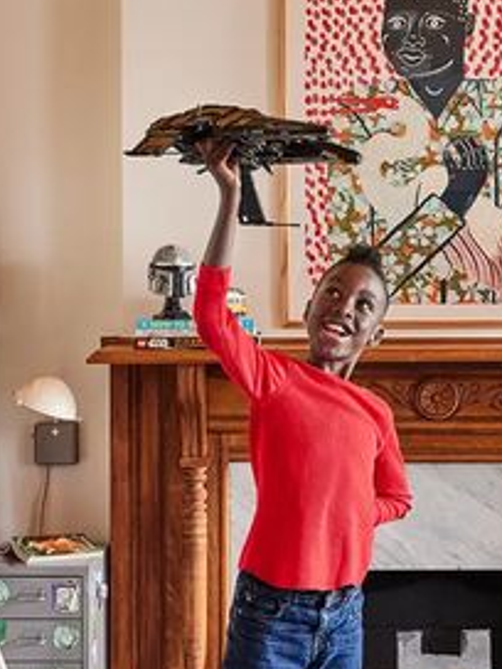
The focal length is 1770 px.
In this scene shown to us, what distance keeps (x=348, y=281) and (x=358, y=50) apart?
161 cm

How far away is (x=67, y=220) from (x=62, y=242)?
6 centimetres

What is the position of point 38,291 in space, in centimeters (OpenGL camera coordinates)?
(-59, 12, -498)

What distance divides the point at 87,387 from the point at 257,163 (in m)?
1.80

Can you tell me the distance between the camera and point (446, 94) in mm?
4831

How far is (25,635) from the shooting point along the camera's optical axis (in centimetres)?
450

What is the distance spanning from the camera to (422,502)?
4738 millimetres

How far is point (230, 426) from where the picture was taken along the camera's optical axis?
4744mm

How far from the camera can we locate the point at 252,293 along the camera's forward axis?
4816mm

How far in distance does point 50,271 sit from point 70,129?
397mm

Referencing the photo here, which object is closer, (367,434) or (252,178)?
(367,434)

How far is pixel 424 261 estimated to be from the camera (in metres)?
4.81

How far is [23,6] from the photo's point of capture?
16.3 ft

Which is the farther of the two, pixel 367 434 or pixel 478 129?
pixel 478 129

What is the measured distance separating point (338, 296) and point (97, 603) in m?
1.58

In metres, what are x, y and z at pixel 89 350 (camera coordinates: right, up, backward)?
(-0.45, -0.05, -4.98)

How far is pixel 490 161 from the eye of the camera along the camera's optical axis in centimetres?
481

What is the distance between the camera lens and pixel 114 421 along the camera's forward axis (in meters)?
4.76

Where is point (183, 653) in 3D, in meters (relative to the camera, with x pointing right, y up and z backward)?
(-0.18, -0.84, -4.66)

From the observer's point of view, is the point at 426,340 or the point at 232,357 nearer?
the point at 232,357

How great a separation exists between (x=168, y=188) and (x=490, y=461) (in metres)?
1.13
